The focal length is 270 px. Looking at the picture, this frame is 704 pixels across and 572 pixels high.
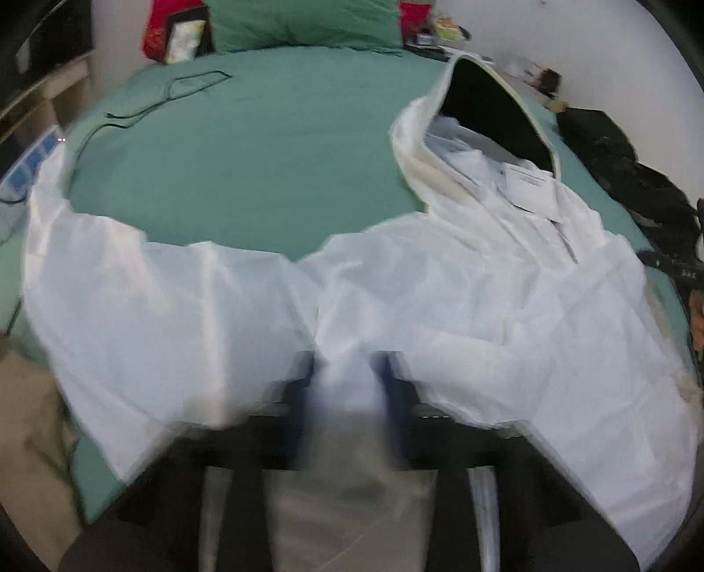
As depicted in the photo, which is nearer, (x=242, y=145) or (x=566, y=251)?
(x=566, y=251)

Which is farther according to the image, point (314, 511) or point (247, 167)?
point (247, 167)

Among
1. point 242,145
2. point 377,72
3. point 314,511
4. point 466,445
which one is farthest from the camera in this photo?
point 377,72

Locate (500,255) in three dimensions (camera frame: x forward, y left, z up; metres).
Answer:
(0.162, -0.102, 0.022)

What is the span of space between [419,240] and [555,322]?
0.108m

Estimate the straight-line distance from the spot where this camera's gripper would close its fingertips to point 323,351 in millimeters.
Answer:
19

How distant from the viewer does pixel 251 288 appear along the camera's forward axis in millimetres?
122

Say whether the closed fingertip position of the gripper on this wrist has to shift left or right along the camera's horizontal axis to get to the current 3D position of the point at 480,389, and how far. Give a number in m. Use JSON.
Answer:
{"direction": "right", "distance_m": 0.064}

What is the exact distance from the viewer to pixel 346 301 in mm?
129

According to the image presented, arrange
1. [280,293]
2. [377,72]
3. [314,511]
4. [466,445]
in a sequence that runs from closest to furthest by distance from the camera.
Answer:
[466,445]
[314,511]
[280,293]
[377,72]

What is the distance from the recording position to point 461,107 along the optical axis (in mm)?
236

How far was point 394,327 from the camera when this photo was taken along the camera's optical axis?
127mm

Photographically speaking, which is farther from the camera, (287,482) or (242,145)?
(242,145)

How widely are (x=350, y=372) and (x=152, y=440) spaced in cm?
9.9

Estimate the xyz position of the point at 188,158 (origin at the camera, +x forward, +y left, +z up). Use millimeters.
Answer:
(203, 152, 123)

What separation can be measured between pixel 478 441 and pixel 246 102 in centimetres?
40.5

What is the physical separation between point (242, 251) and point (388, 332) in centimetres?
8.3

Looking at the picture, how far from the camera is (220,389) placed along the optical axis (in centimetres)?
9.9

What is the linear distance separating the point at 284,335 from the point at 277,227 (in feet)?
0.257

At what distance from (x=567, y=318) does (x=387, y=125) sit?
0.264 m

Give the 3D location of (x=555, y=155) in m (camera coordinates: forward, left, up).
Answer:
(0.228, -0.248, 0.159)

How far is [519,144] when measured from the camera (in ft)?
0.787

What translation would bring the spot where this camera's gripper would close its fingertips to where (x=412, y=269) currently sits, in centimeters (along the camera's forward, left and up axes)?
(1.7, -3.6, 4.5)

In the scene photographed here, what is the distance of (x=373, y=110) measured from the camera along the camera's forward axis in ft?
0.959

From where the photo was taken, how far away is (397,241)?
15.7 cm

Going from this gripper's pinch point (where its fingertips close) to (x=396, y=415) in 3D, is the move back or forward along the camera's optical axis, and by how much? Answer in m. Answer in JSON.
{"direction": "back", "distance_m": 0.048}

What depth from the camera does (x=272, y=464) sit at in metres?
0.062
